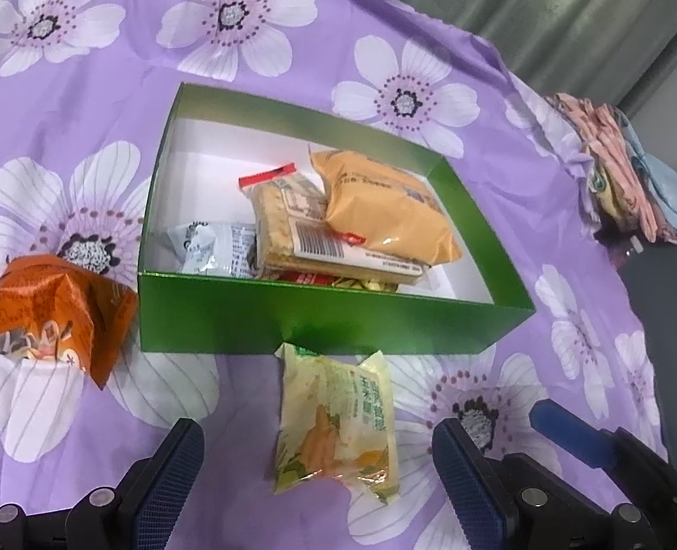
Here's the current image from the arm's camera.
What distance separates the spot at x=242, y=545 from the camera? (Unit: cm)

Around 13 cm.

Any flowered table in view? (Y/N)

Y.

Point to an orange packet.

x=51, y=318

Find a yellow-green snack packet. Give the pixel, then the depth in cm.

x=334, y=424, 17 cm

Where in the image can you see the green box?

x=324, y=324

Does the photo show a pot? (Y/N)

N.

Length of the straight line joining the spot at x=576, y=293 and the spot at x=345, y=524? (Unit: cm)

Around 58 cm.

